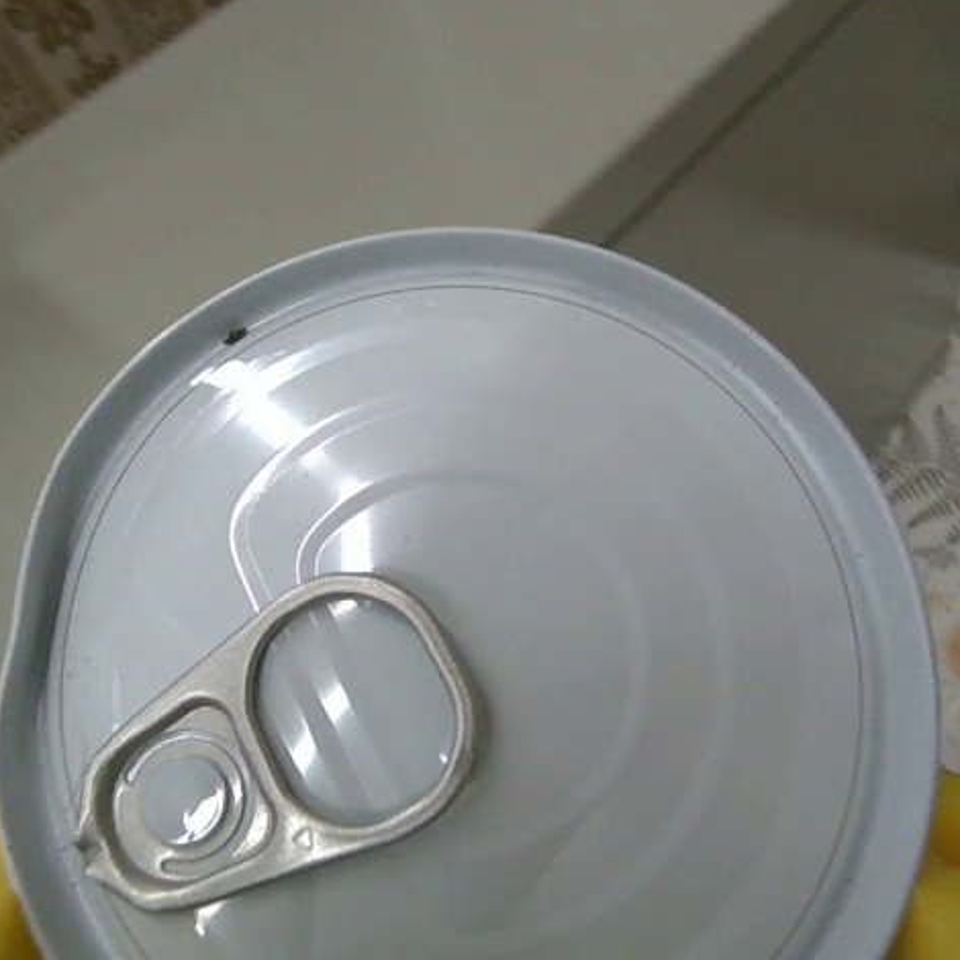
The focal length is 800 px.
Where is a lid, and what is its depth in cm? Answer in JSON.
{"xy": [468, 603], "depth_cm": 6.4}
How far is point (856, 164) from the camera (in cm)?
27.7
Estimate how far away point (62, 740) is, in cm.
6.6
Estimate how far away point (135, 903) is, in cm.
6.1
